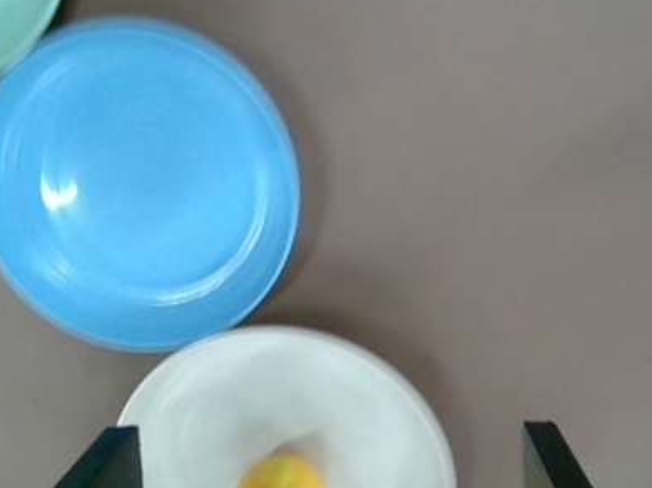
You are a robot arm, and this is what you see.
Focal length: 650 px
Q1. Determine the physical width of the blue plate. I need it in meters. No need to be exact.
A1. about 0.20 m

